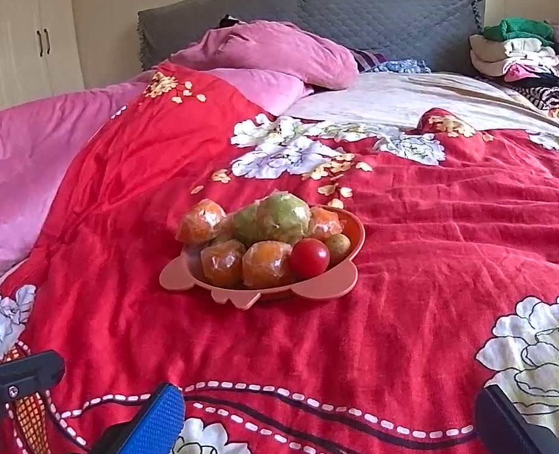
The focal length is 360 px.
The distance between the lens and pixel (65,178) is 43.6 cm.
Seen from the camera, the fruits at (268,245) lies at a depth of 26.1 cm.
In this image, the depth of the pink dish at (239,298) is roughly 24.1 cm.
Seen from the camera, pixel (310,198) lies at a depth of 38.3 cm.
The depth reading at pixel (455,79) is 143.3 cm.
